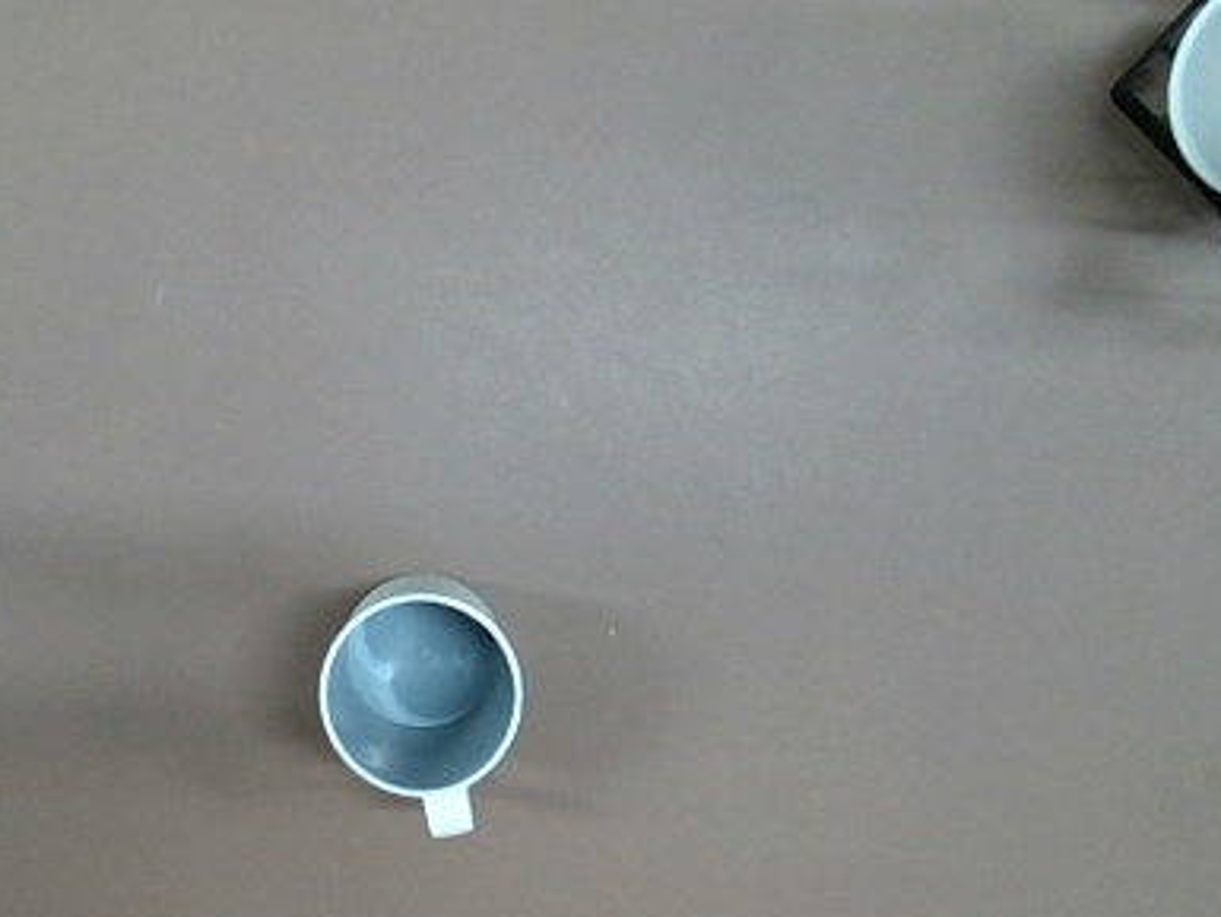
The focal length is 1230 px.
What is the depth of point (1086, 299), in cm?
56.1
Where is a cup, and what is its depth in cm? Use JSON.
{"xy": [420, 686], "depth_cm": 58.0}
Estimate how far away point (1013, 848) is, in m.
0.596
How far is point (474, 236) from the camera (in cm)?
55.8
